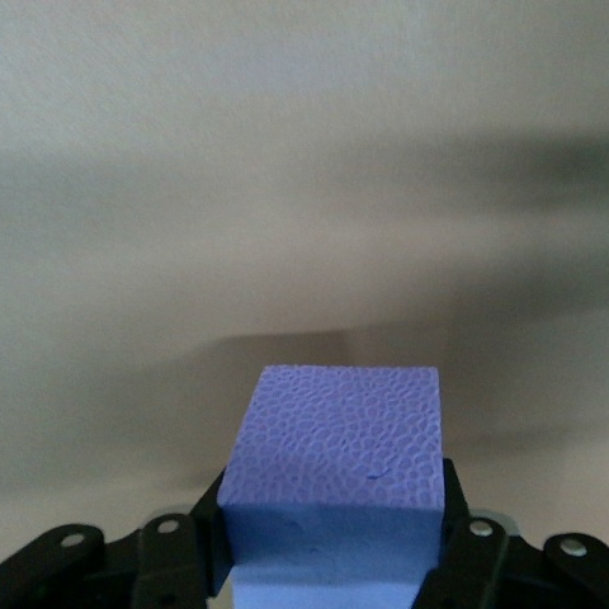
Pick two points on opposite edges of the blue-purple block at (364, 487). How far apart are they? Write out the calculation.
Physical size ≈ 5.8 cm
Edges: (221, 487), (443, 487)
Size in the image = 443 - 221 = 222 px
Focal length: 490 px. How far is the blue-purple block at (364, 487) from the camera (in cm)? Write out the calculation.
Distance = focal length · physical size / size in the image = 490 · 5.8 / 222 = 12.8 cm
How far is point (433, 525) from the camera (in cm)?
12.0
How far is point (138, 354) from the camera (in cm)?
21.0
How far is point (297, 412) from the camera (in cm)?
14.9
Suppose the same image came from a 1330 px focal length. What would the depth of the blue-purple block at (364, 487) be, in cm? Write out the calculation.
Distance = focal length · physical size / size in the image = 1330 · 5.8 / 222 = 34.7 cm
